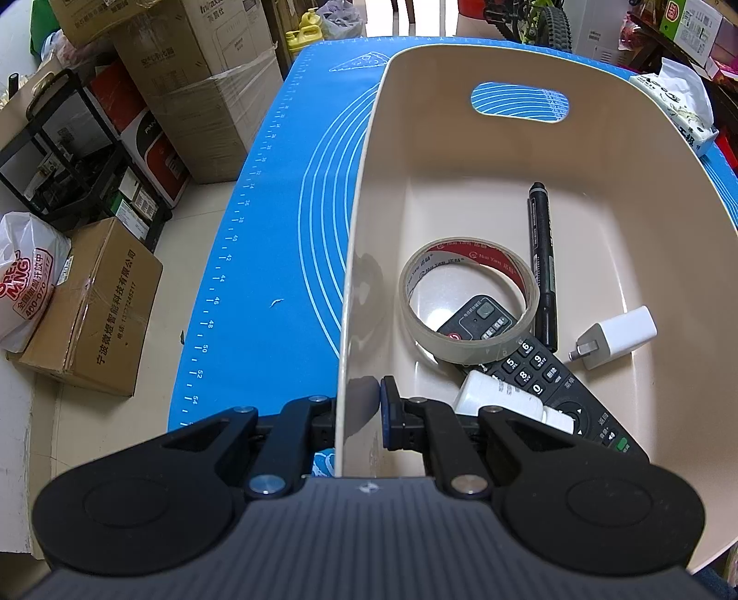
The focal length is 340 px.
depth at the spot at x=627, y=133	7.3 in.
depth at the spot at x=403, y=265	9.4 in.
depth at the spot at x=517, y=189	10.4 in.
